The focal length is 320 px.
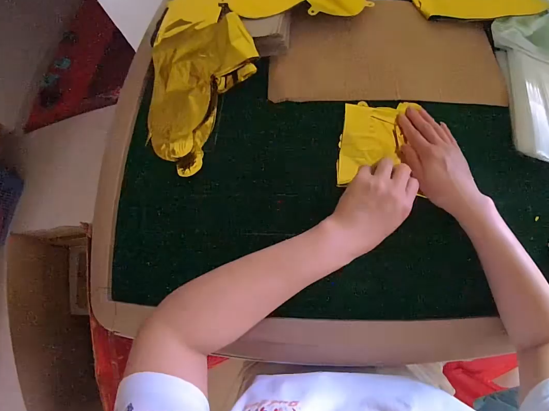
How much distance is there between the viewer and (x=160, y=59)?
1.530ft

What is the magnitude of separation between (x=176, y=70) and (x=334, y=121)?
263mm

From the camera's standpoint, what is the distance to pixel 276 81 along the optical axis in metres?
0.45

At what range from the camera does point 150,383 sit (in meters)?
0.21

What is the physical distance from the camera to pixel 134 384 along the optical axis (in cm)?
20.8

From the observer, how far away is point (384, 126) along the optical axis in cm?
41.3

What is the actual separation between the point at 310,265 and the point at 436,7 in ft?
1.66

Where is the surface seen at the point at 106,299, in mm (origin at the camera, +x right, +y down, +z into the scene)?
(-266, 133, 423)

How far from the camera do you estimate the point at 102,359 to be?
0.41m

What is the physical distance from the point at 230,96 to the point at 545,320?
1.725ft

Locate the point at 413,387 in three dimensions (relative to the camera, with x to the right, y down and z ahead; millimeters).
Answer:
(143, 197, 276)

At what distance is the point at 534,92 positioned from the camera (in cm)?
35.9

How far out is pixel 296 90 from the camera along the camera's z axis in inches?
17.43

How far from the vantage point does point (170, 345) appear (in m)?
0.26

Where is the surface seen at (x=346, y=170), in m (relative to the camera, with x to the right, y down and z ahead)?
(0.091, -0.046, 0.397)
